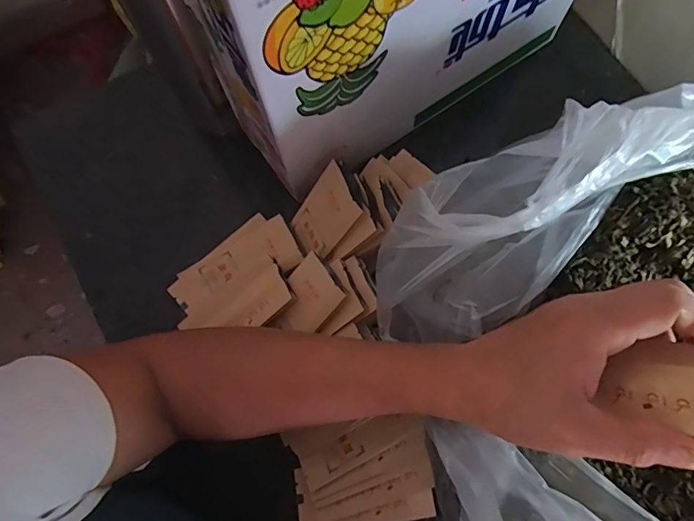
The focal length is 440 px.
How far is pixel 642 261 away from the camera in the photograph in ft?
0.841

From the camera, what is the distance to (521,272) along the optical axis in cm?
26.4

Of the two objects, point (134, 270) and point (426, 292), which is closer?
point (426, 292)

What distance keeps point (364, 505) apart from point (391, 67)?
1.132 feet

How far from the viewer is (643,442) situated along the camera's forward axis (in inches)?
7.39

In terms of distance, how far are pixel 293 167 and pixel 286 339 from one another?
14.5 cm

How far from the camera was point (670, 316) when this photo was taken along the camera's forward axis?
0.191 metres

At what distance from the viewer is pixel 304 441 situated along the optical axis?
0.363 metres

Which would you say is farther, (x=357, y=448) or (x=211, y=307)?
(x=211, y=307)

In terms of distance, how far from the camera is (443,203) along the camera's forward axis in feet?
0.960

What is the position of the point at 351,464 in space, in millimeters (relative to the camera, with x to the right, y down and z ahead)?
(4, 163, 348)

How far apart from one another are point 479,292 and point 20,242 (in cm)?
144.1

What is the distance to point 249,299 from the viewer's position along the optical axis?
1.251 ft

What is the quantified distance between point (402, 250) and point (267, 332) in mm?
114

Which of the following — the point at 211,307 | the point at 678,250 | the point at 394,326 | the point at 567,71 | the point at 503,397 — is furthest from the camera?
the point at 567,71

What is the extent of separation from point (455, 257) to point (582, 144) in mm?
99

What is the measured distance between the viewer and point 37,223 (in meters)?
1.309

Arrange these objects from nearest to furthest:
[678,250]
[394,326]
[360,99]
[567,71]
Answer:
[678,250], [394,326], [360,99], [567,71]

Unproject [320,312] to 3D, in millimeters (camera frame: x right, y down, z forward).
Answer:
(-20, 42, 352)

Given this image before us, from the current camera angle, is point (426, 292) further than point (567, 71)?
No

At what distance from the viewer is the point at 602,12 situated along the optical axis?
46.4cm

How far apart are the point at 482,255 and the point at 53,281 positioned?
1.422 m

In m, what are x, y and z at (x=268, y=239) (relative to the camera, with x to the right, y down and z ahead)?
(-0.072, -0.019, 0.413)
